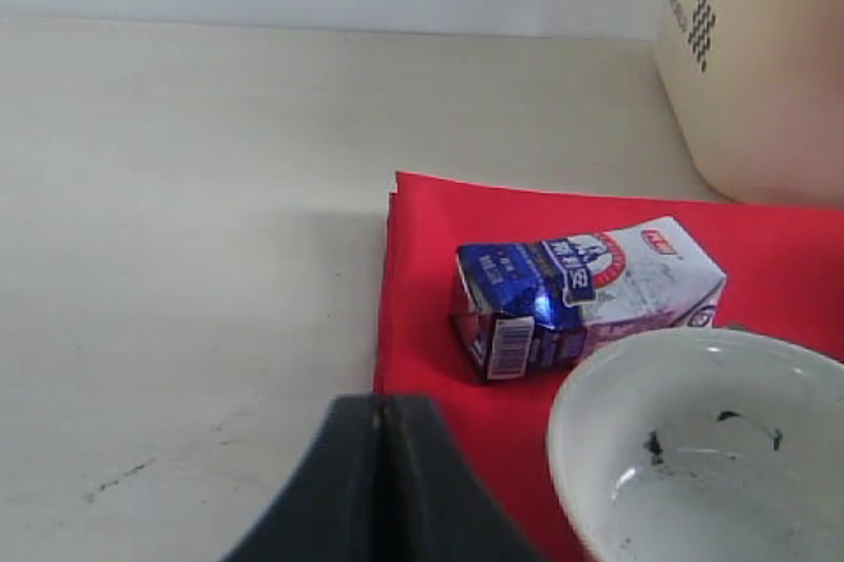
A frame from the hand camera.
From the wrist camera, does the small dark scuff near x=122, y=478 show up left or right of the gripper?
Answer: Left.
The small dark scuff near x=122, y=478: does the gripper go up or down in its camera picture to point straight at it?
Answer: Down.
Ignoring left-right and up-down, how far ahead of the fingers along the approach axis is the small dark scuff near x=122, y=478?
Answer: 6.7 inches.
